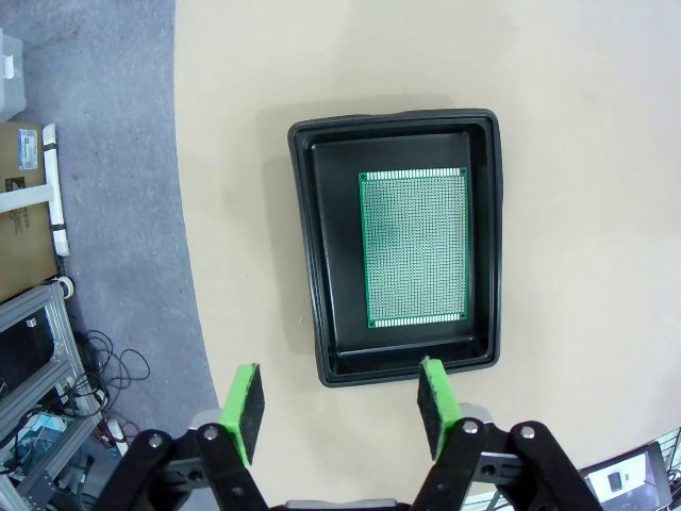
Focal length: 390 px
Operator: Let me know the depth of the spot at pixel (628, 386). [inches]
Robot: roughly 12.8in
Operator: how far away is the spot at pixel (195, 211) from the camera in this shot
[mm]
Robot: roughly 275mm
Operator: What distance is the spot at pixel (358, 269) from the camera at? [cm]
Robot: roughly 28.5cm
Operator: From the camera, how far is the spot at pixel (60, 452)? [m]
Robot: roughly 0.962m
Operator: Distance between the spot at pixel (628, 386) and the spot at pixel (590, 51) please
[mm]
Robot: roughly 347mm
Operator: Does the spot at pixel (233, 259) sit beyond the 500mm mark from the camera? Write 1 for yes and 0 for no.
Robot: 0
